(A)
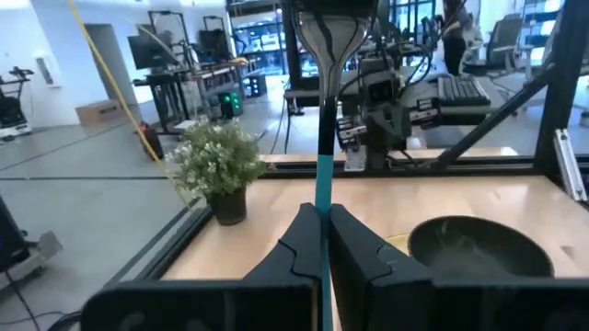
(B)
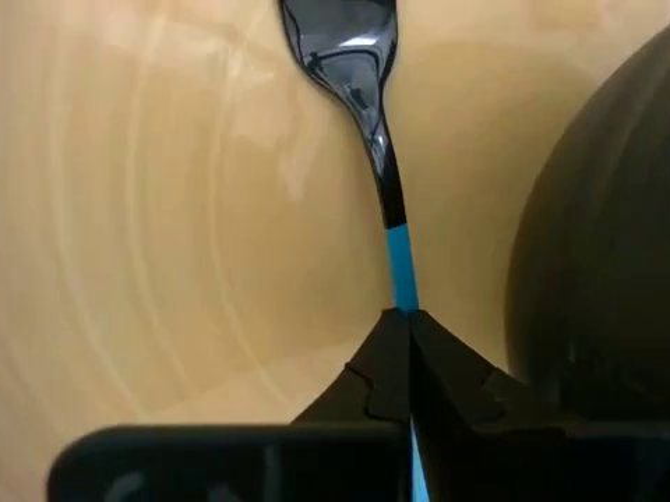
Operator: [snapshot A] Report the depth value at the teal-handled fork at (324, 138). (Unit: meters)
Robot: about 0.11m
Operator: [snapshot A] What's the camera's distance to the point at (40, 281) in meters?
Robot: about 1.91m
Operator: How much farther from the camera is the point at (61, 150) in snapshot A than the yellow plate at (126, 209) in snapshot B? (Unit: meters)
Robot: 4.76m
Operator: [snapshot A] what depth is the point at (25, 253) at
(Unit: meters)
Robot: about 2.00m
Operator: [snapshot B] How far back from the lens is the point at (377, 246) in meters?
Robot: about 0.10m
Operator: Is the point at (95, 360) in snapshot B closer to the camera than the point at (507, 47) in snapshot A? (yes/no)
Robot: yes
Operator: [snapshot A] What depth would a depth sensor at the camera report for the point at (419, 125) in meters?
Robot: about 0.53m
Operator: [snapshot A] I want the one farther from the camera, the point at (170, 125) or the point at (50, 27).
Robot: the point at (50, 27)
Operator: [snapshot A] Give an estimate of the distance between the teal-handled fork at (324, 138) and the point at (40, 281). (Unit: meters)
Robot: about 2.56m
